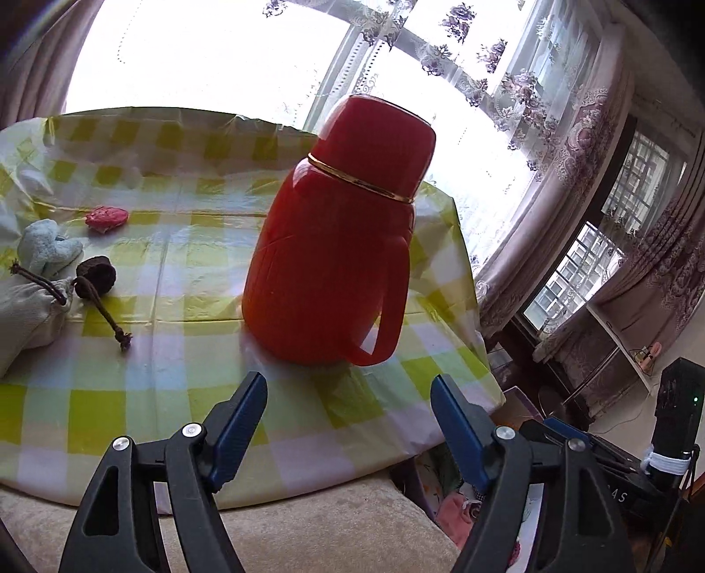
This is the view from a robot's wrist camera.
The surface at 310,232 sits 18.2 centimeters from the camera.
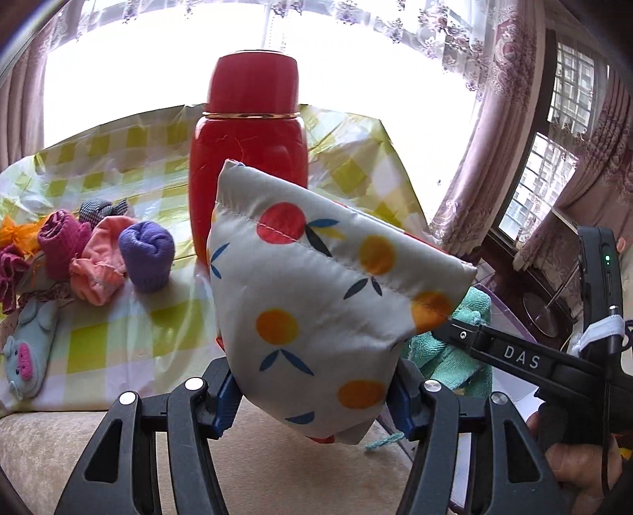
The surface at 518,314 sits 116.1 centimeters from the camera.
